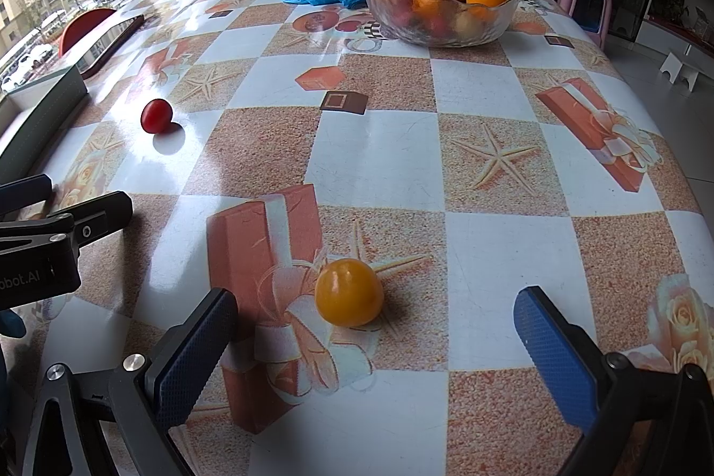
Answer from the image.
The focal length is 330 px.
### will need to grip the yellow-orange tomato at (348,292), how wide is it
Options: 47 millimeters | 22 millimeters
22 millimeters

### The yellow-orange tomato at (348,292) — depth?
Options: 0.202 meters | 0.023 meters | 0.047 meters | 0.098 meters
0.098 meters

